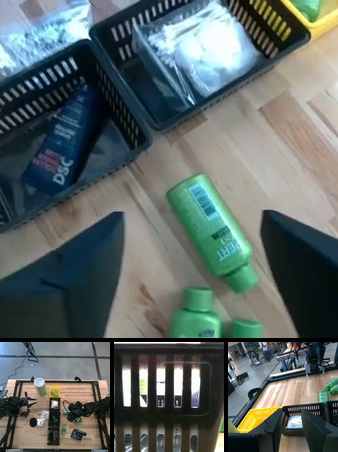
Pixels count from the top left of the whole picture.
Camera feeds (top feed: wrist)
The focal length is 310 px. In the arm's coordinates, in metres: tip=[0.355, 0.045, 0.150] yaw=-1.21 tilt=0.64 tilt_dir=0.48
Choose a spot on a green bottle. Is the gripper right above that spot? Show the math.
Green bottle: pixel (212, 228)
Spot straight below the gripper: (199, 241)
Error right in the picture ~ 0.010 m
Error up in the picture ~ 0.010 m
Picture right, in the arm's axes = (cos(yaw), sin(yaw)) = (cos(-1.21), sin(-1.21)) = (0.353, -0.936)
Picture up, in the arm's axes = (-sin(yaw), cos(yaw)) = (0.936, 0.353)
Move = error right * picture right + error up * picture up = 0.010 * (0.353, -0.936) + 0.010 * (0.936, 0.353) = (0.013, -0.006) m
Target = tip + move = (0.355, 0.045) + (0.013, -0.006) = (0.368, 0.039) m
Length of the move = sqrt(0.013**2 + (-0.006)**2) = 0.014 m
Lined up (within 0.02 m)? 0.014 < 0.02, so yes
